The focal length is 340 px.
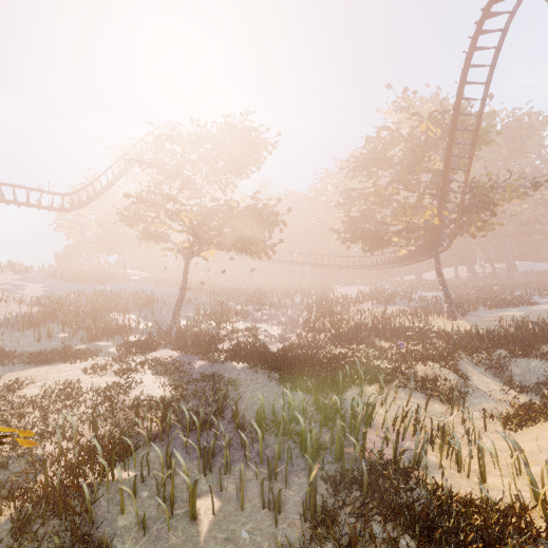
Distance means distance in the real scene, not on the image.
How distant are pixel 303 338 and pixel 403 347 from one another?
6.34 m

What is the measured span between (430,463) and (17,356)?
1965cm

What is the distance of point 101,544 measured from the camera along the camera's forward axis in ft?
18.2

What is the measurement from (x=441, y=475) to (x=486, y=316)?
101 ft

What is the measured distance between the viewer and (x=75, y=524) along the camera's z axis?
6.32m

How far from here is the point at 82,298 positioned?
3059 cm

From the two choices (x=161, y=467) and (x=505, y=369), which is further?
(x=505, y=369)

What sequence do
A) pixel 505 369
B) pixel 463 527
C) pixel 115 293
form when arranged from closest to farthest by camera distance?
pixel 463 527
pixel 505 369
pixel 115 293

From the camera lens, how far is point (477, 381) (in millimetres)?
16625

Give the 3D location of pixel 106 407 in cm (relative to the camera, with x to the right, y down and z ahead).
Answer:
(-598, 471, 1177)

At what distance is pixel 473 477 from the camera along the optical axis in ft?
29.9

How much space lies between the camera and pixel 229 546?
19.6 ft

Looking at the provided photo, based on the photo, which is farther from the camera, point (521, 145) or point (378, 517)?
point (521, 145)

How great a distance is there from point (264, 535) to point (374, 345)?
17948mm

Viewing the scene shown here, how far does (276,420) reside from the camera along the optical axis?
10.1 meters

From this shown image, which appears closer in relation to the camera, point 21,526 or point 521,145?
point 21,526

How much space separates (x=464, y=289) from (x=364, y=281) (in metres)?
15.4

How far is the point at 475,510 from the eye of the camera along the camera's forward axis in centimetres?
763

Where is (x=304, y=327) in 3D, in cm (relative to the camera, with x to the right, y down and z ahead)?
(226, 409, 2604)

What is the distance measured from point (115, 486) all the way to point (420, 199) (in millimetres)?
27186

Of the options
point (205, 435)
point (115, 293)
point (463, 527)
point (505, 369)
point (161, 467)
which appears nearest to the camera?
point (463, 527)

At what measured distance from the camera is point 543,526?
6912 millimetres

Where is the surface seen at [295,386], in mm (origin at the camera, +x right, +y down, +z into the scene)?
(806, 4538, 13753)
